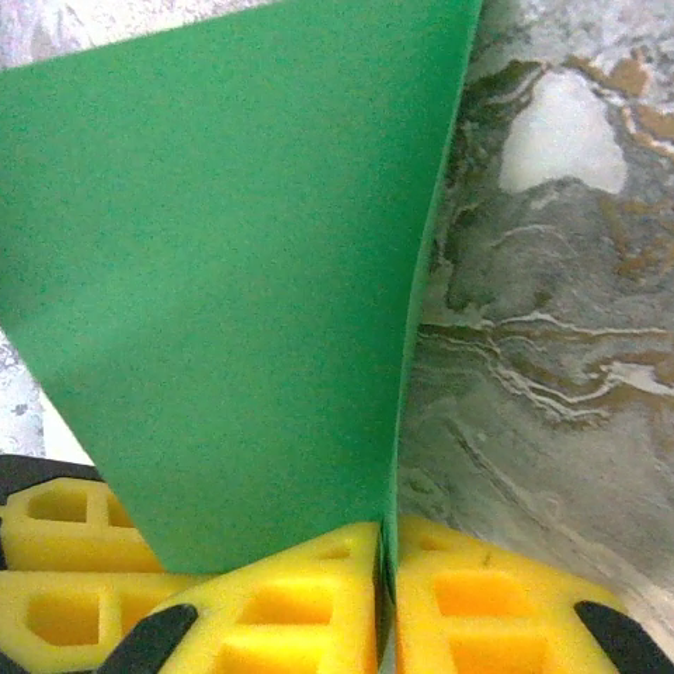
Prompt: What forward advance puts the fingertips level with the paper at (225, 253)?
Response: I'd say 0.008 m.

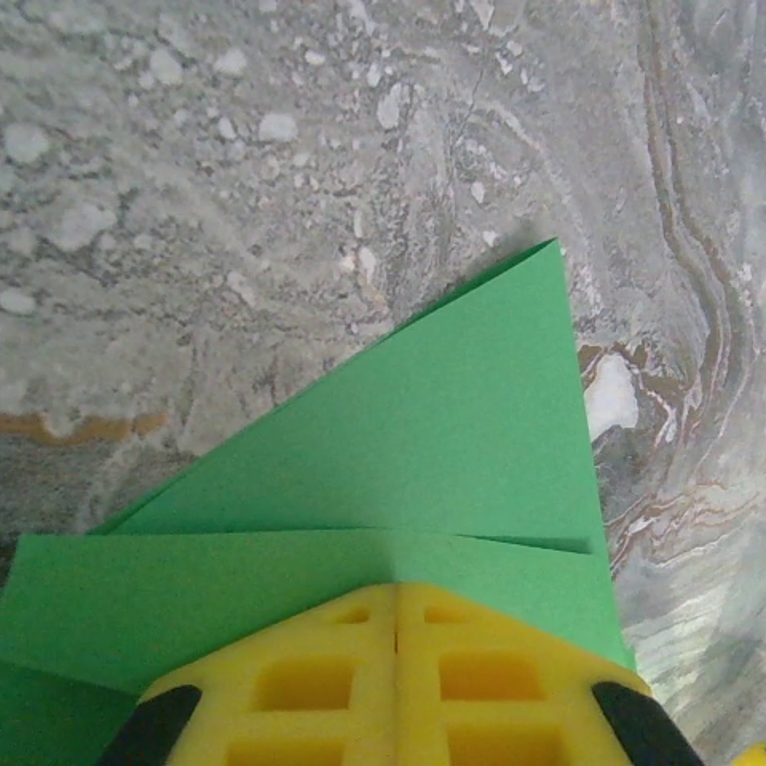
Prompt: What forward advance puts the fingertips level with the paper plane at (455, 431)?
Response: I'd say 0.010 m.

